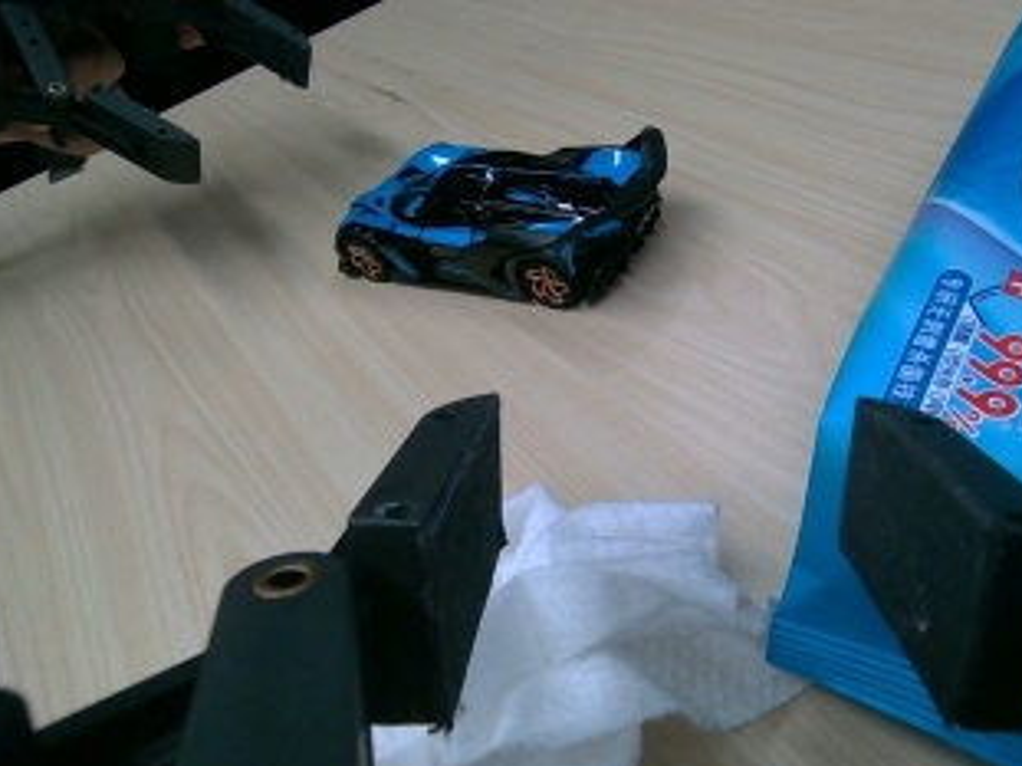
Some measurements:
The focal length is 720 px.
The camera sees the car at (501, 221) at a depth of 10.2 in.
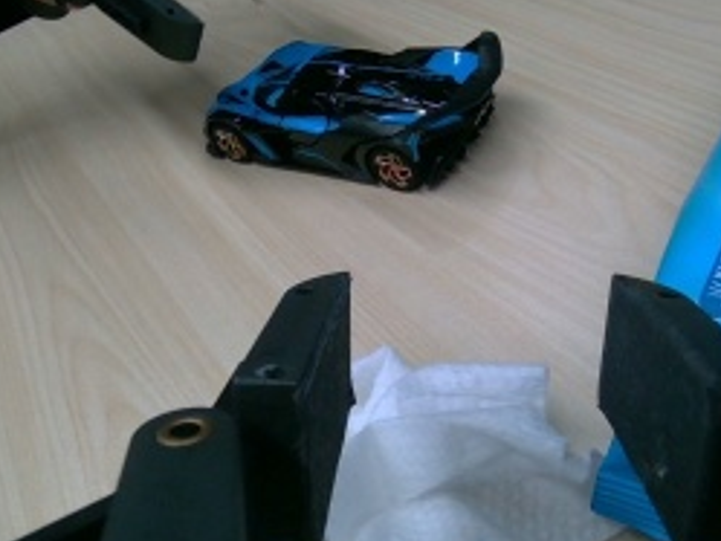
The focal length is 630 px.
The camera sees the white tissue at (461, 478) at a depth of 5.9 in.
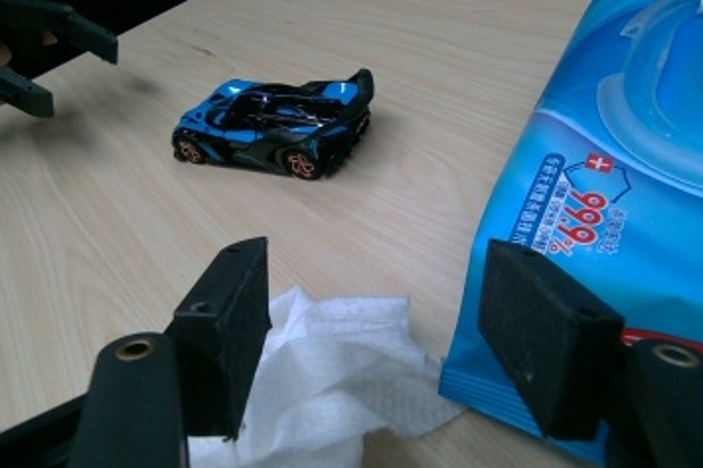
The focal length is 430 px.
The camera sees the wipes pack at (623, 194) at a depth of 4.5 in.
